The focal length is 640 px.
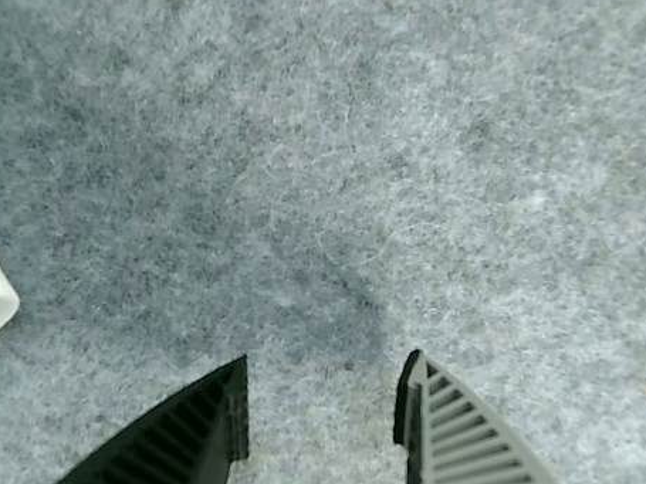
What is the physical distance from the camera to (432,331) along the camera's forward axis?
0.450ft

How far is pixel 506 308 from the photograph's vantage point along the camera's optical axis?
0.138 meters

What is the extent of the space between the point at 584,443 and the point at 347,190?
0.073m

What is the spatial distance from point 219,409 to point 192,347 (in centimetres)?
2.3

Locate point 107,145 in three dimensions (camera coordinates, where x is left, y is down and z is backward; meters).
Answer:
(0.042, -0.019, -0.125)

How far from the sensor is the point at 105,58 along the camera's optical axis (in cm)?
12.3

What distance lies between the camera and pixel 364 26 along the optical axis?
0.128 m

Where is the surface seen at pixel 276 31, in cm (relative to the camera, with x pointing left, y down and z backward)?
(0.9, -4.0, -12.6)

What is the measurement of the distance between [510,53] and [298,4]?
0.042 metres

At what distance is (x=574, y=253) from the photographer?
0.137m

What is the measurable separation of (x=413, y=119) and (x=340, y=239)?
0.090 feet

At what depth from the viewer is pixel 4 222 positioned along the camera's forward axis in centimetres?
12.4

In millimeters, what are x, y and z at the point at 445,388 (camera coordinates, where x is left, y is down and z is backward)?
(-21, 26, -114)

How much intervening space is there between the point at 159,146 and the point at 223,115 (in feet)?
0.046

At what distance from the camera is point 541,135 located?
13.4 cm

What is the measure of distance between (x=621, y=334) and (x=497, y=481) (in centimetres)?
6.1

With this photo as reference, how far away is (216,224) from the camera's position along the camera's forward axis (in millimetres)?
129

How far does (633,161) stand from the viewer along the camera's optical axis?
0.449 feet
